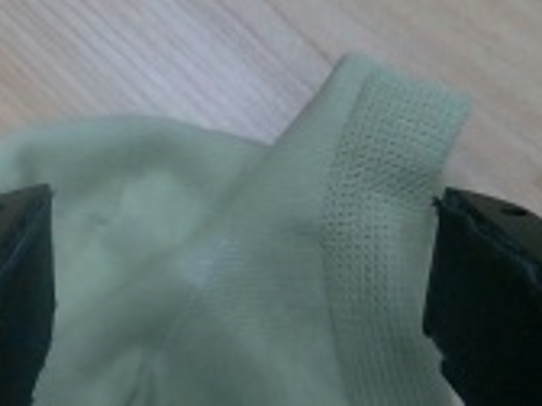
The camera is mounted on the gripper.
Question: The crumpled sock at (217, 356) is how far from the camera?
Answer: Roughly 11.9 cm.

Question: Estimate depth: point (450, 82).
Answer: Roughly 15.8 cm.

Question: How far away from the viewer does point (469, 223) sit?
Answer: Roughly 9.2 cm.

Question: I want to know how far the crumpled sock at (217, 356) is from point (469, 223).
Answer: Roughly 4.9 cm.

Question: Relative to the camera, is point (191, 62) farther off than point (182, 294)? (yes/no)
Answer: Yes.

